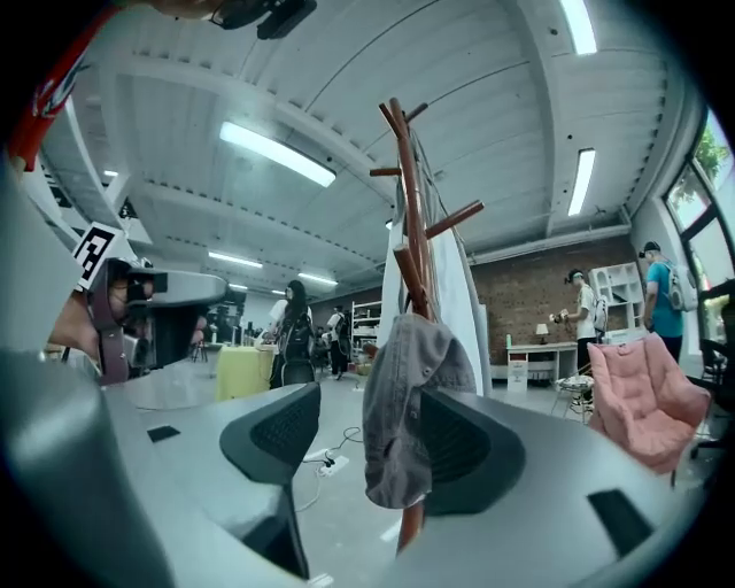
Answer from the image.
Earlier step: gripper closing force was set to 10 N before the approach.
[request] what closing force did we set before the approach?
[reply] 10 N
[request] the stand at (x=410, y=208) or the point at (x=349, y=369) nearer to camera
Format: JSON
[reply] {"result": "stand at (x=410, y=208)"}
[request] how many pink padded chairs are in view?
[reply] There is one pink padded chair.
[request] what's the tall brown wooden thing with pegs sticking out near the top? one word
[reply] Rack
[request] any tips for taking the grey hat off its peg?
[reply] Pinch the fabric gently and lift it up clear of the peg before pulling away, so the wooden stand doesn't tip.
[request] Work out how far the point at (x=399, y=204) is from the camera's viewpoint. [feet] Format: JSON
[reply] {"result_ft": 1.1}
